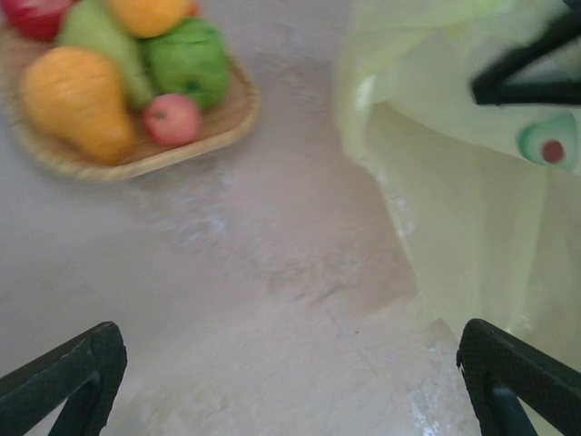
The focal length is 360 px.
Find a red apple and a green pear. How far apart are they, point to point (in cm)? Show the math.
Red apple: at (172, 117), depth: about 26.9 cm
Green pear: at (89, 27), depth: about 26.5 cm
Gap across the image: about 9.2 cm
Depth gap = 26.9 - 26.5 = 0.4 cm
Distance = sqrt(gap across the image^2 + depth gap^2) = sqrt(9.2^2 + 0.4^2) = 9.2 cm
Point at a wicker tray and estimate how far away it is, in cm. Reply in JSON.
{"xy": [229, 122], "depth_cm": 31.9}
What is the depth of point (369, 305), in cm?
29.4
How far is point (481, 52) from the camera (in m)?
0.187
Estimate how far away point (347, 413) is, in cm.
25.1
